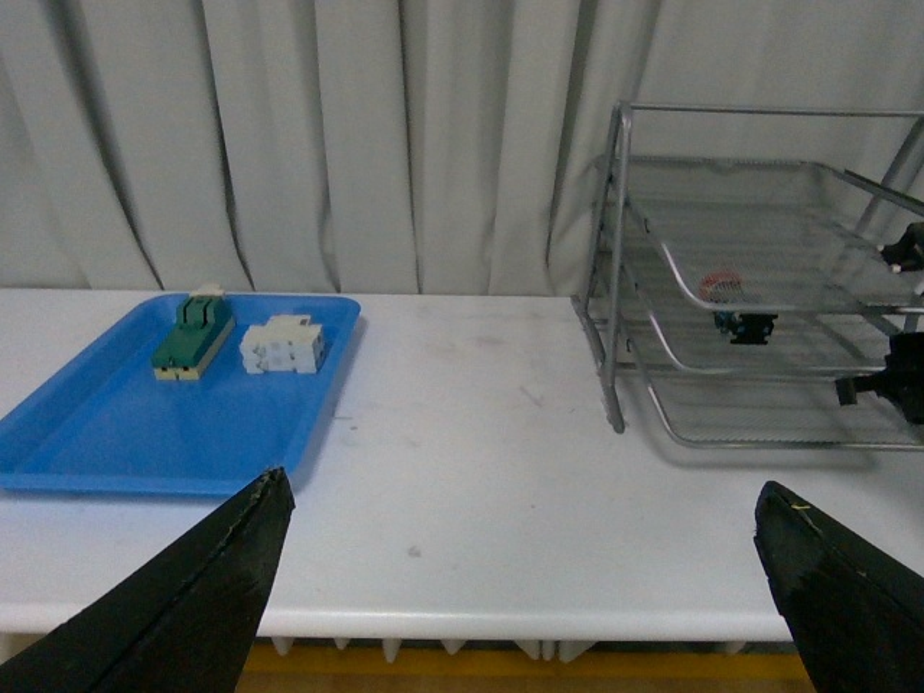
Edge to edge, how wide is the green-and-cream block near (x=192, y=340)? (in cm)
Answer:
5.6 cm
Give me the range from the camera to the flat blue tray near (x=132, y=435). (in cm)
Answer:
51.9 cm
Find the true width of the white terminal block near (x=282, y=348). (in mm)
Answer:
83 mm
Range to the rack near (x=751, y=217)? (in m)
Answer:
0.685 m
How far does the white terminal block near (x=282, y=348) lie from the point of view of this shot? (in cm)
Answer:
59.2 cm
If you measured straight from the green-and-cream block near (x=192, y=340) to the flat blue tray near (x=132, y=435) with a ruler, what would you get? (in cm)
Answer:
12.4 cm
